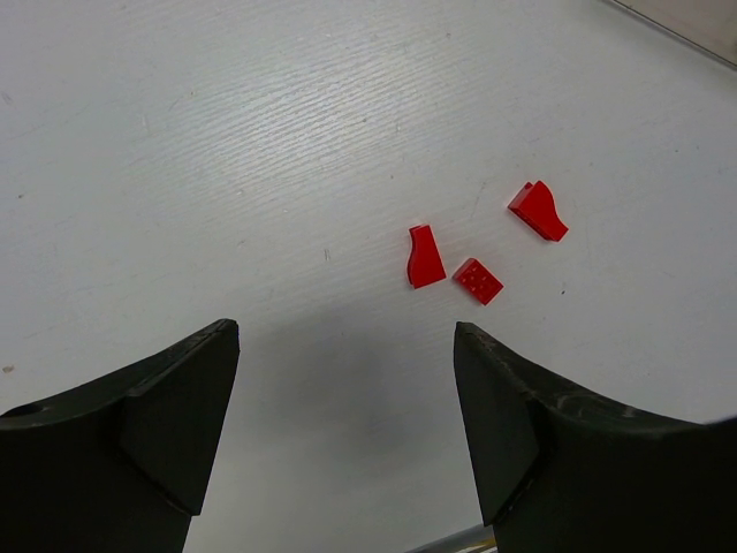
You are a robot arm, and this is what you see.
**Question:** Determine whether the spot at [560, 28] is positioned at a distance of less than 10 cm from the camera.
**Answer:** No

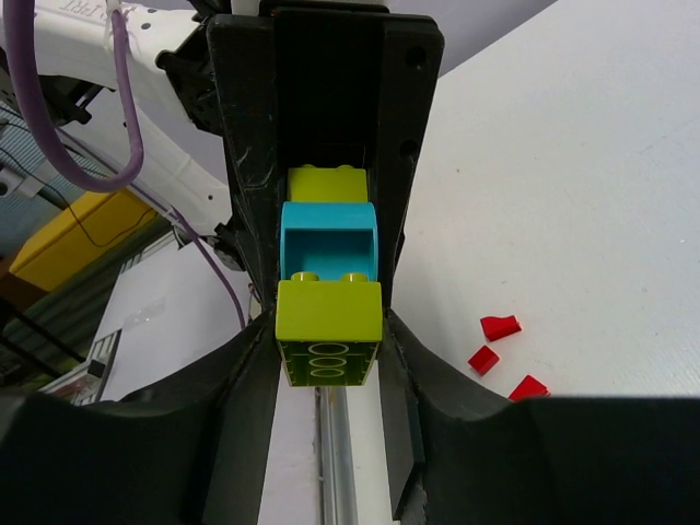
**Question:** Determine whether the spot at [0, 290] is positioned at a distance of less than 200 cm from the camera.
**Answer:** No

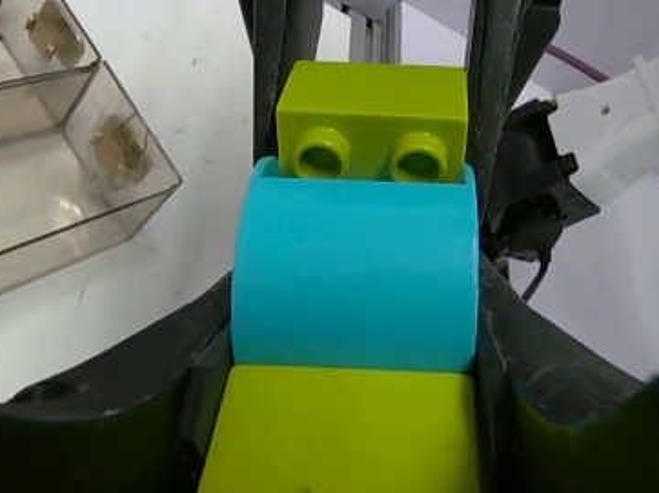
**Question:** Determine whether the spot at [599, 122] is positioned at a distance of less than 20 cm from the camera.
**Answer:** No

